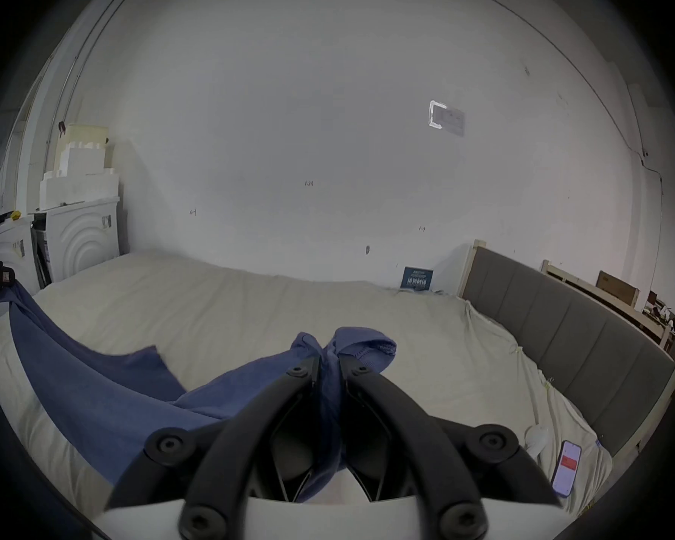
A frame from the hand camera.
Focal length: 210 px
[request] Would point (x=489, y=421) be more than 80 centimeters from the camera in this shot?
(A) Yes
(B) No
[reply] B
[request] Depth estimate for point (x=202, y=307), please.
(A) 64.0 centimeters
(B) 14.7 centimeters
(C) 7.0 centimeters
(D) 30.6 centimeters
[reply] A
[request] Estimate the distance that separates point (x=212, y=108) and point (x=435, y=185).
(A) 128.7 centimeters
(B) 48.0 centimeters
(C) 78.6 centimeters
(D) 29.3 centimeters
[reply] A
